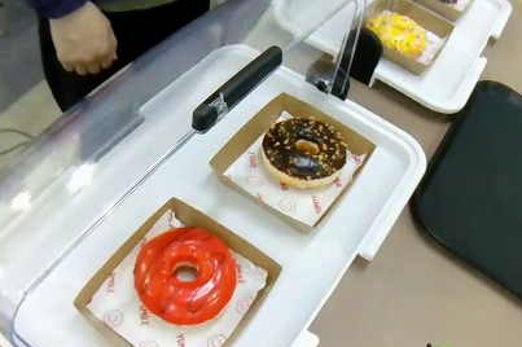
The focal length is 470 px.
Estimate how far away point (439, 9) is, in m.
0.729
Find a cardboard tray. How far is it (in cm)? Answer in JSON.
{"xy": [188, 215], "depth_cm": 45.1}
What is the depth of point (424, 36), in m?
0.639
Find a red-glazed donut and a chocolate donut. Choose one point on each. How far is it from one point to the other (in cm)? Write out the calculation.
Red-glazed donut: at (185, 303), depth ≈ 39.2 cm
Chocolate donut: at (303, 150), depth ≈ 50.8 cm
Difference across the image ≈ 18.5 cm
Depth difference = 50.8 - 39.2 = 11.6 cm
Distance = √(difference across the image² + depth difference²) = √(18.5² + 11.6²) = 21.8 cm
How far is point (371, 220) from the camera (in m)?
0.494
